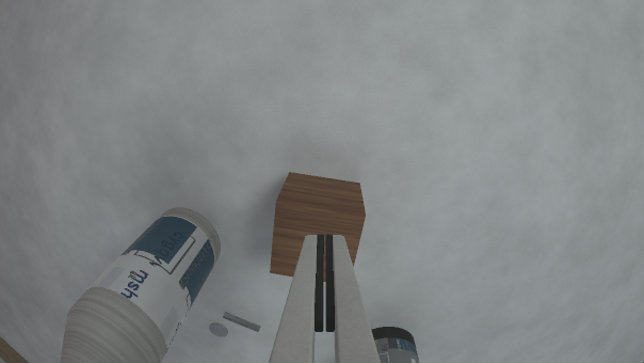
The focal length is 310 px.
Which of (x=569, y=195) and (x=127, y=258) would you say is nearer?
(x=127, y=258)

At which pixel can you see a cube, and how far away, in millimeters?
(315, 216), 180 millimeters

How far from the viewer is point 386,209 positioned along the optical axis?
0.765 feet

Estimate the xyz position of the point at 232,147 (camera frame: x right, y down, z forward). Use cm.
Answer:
(-6.5, -2.4, 22.2)

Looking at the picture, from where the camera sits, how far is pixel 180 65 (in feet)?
0.66

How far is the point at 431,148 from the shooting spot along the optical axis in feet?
0.71

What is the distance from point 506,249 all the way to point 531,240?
2.7cm

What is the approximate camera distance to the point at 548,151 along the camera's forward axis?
0.21 m

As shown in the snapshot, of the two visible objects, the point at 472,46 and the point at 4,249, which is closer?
the point at 472,46

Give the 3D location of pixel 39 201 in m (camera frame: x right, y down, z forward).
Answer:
(-0.318, 0.024, 0.253)

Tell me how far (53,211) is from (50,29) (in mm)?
191

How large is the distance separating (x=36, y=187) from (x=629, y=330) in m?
0.85

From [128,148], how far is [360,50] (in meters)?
0.20

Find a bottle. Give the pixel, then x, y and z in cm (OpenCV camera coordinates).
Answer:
[142, 296], at (-10.1, 6.5, 14.9)

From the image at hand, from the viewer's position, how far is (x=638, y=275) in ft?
0.83

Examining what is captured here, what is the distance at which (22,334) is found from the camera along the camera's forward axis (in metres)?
0.38

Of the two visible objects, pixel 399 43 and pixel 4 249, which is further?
pixel 4 249

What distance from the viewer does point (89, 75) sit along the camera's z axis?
20.5 centimetres

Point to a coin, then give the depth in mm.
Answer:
[219,329], 288 mm

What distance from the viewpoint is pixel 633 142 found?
19.8cm
